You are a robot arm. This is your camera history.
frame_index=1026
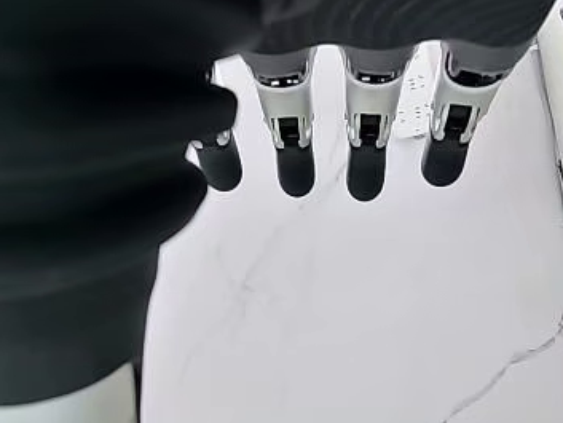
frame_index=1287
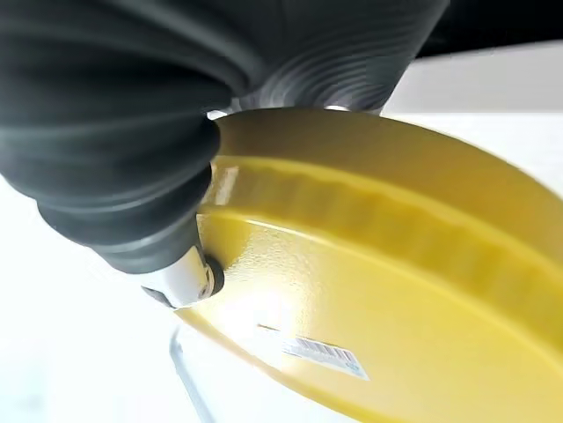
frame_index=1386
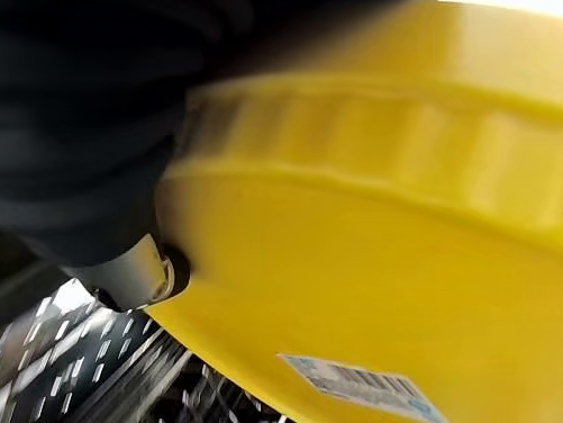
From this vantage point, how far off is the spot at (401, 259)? 8.0cm
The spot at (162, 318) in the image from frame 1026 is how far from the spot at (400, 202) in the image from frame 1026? 52.4cm
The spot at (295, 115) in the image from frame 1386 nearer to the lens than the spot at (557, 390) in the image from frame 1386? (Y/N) Y
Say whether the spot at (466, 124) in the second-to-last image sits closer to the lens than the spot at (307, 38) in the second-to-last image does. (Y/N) N
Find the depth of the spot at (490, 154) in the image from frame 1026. 73.1cm
